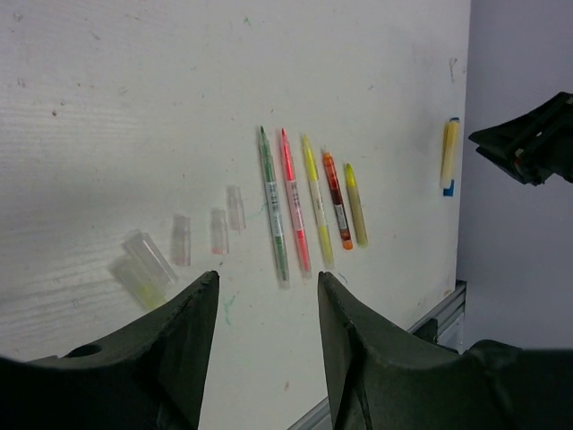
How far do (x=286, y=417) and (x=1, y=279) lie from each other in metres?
0.281

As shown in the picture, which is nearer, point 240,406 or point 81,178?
point 81,178

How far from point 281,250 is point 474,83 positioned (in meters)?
0.640

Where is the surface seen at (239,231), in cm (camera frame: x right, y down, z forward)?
(-4.2, 1.1, 27.8)

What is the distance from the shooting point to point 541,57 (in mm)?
643

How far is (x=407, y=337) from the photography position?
0.269ft

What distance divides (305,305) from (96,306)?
201 mm

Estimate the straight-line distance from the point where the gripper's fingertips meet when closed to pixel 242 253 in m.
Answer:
0.139

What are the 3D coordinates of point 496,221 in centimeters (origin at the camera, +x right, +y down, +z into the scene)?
(42.7, 0.8, 72.3)

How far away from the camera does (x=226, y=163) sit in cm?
26.3

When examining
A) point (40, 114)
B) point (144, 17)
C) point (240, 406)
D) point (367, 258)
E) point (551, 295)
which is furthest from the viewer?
point (551, 295)

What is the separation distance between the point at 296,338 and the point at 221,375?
0.093m

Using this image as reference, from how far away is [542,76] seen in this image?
2.116 ft

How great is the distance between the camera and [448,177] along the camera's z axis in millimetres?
619

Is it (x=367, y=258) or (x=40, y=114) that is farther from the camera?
(x=367, y=258)

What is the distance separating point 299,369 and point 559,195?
0.609 m

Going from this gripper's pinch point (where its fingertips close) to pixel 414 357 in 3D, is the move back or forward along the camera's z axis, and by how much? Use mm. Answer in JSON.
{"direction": "back", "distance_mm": 84}

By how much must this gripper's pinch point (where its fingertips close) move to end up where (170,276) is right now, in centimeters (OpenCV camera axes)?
(-7.4, 1.5, 8.8)

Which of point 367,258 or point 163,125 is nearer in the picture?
point 163,125

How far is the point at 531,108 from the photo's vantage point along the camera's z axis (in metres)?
0.661

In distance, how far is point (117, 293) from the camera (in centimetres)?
21.0

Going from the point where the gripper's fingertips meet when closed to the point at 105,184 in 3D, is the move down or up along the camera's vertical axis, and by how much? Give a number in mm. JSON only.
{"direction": "up", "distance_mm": 43}

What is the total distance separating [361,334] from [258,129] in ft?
0.753

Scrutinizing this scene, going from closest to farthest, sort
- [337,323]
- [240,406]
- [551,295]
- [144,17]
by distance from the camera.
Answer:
[337,323] < [144,17] < [240,406] < [551,295]

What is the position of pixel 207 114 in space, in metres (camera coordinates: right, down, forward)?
(-0.060, -0.073, 0.247)

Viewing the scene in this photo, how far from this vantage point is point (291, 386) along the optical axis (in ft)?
1.141

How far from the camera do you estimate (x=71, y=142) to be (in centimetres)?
18.5
